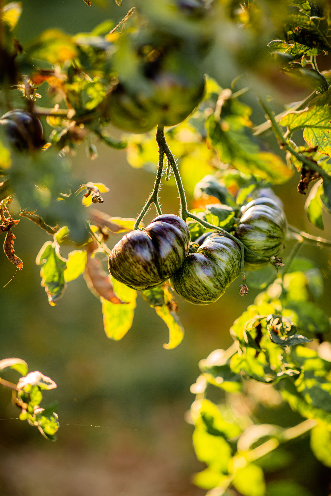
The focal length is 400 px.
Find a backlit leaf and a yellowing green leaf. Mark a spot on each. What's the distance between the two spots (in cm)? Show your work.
Backlit leaf: pixel (52, 271), depth ~ 34.1 cm
Yellowing green leaf: pixel (244, 148), depth ~ 35.9 cm
Difference in the image plane ~ 19.8 cm
Depth difference = 35.9 - 34.1 = 1.8 cm
Straight-line distance = sqrt(difference in the image plane**2 + depth difference**2) = sqrt(19.8**2 + 1.8**2) = 19.9 cm
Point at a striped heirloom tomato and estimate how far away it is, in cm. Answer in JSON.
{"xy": [151, 252], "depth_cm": 27.7}
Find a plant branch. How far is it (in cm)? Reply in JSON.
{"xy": [156, 183], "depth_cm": 30.4}
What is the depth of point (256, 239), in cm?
33.0
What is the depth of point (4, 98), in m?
0.227
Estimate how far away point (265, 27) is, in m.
0.207
